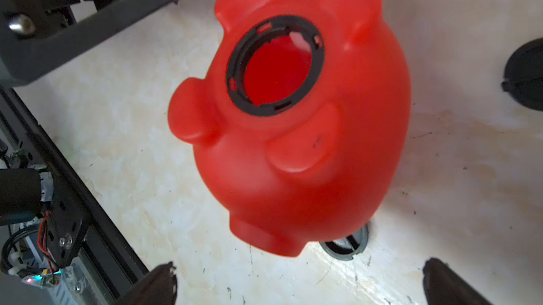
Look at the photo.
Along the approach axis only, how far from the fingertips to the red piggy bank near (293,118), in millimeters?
19 mm
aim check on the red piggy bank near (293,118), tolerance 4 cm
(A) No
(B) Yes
A
